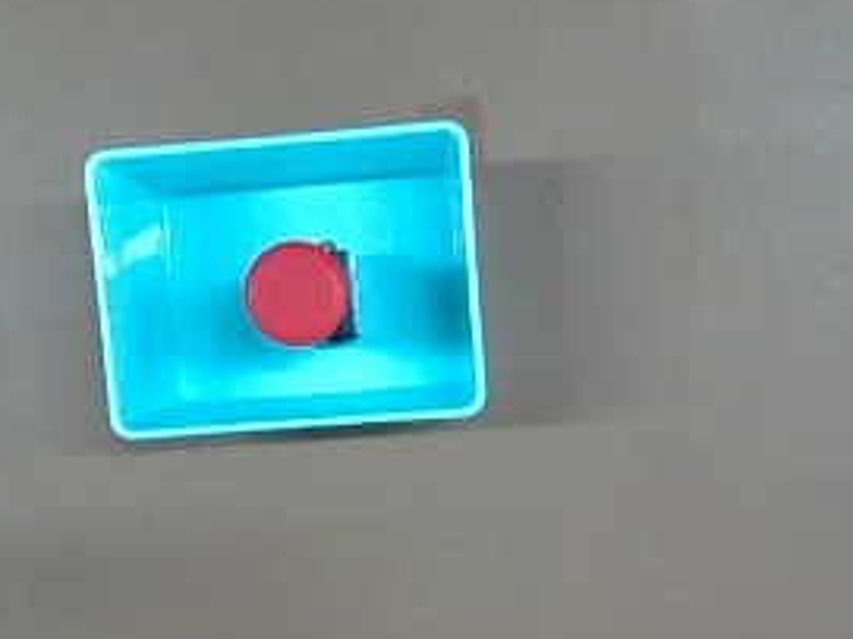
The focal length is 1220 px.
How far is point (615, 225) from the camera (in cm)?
51.2
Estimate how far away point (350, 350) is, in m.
0.53
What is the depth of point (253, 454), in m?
0.54
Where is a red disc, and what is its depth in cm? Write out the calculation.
Pixel: (297, 284)
Edges: (247, 294), (350, 294)
Span in pixels = 350 - 247 = 103 px
Real span ~ 3.8 cm
Distance from the camera = focal length * real span / span in pixels = 1220 * 3.8 / 103 = 45.0 cm
